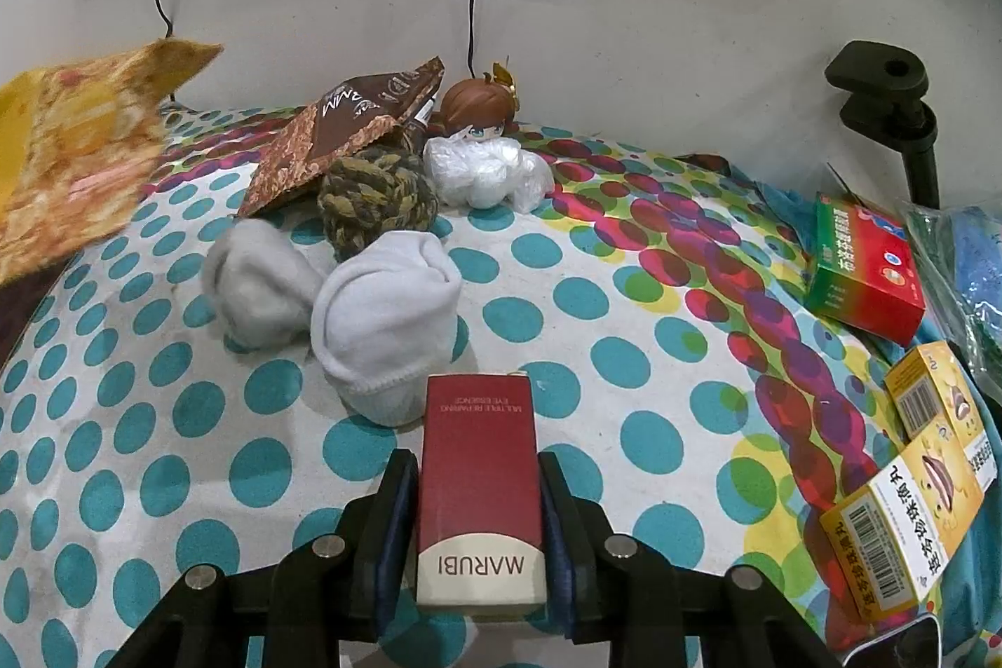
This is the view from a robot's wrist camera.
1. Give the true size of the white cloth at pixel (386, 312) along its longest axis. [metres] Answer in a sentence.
The maximum extent of the white cloth at pixel (386, 312) is roughly 0.062 metres.
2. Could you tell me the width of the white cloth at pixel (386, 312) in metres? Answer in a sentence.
From the image, the width of the white cloth at pixel (386, 312) is estimated at 0.042 metres.
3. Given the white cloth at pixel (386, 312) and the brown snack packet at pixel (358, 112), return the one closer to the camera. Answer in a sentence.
Of the two, the white cloth at pixel (386, 312) and the brown snack packet at pixel (358, 112), the one nearest the camera is the white cloth.
